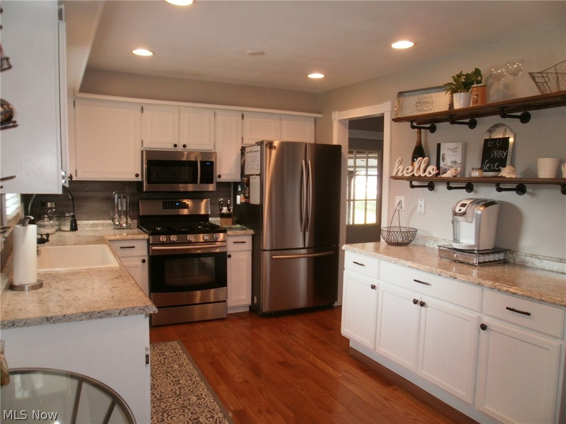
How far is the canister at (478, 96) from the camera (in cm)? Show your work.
Edge pixels: (478, 84), (478, 105)
Real span ≈ 14.8 cm
Apparent span = 105 - 84 = 21 px
Focal length ≈ 430 px
Distance = focal length * real span / apparent span = 430 * 14.8 / 21 = 303.0 cm
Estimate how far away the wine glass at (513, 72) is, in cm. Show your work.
Edge pixels: (514, 59), (514, 98)
Real span ≈ 25.2 cm
Apparent span = 98 - 59 = 39 px
Distance = focal length * real span / apparent span = 430 * 25.2 / 39 = 277.8 cm
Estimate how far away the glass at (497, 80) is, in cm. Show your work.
Edge pixels: (494, 65), (501, 99)
Real span ≈ 22.3 cm
Apparent span = sqrt((501 - 494)^2 + (99 - 65)^2) = 35 px
Distance = focal length * real span / apparent span = 430 * 22.3 / 35 = 274.0 cm
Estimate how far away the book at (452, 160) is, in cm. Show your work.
Edge pixels: (457, 142), (457, 176)
Real span ≈ 26.0 cm
Apparent span = 176 - 142 = 34 px
Distance = focal length * real span / apparent span = 430 * 26.0 / 34 = 328.8 cm
